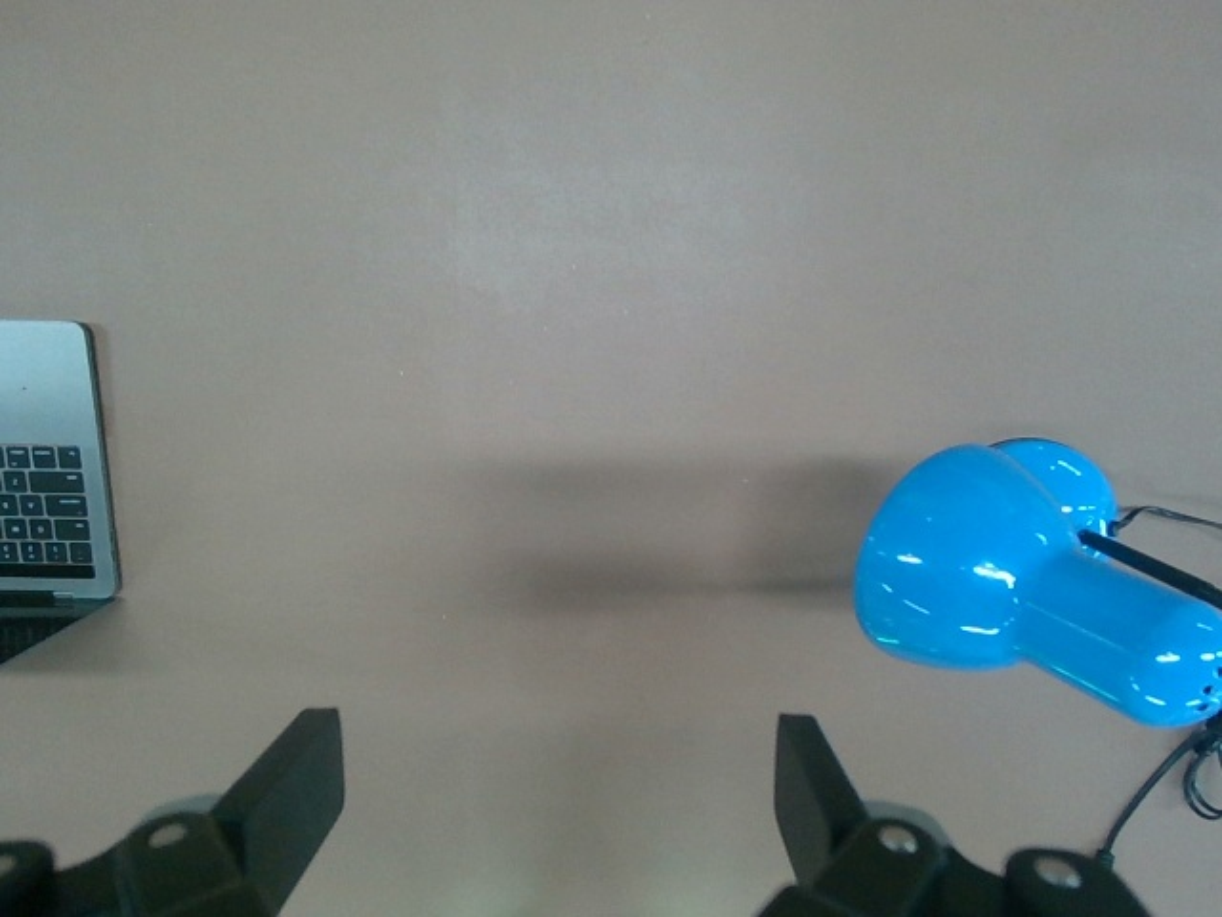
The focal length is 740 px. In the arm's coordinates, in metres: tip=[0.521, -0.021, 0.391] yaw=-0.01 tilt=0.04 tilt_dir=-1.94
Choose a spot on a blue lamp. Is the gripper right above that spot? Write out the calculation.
Blue lamp: at (990, 564)
Spot straight below the gripper: (604, 458)
Error right in the picture ≈ 0.175 m
Error up in the picture ≈ -0.012 m
Picture right, in the arm's axes = (cos(yaw), sin(yaw)) = (cos(-0.01), sin(-0.01)) = (1.000, -0.010)
Picture up, in the arm's axes = (-sin(yaw), cos(yaw)) = (0.010, 1.000)
Move = error right · picture right + error up · picture up = 0.175 · (1.000, -0.010) + (-0.012) · (0.010, 1.000) = (0.175, -0.014) m
New position = tip + move = (0.521, -0.021) + (0.175, -0.014) = (0.696, -0.035) m
Distance to move = √(0.175² + (-0.014)²) = 0.176 m
Lined up (within 0.02 m)? 0.176 ≥ 0.02, so no
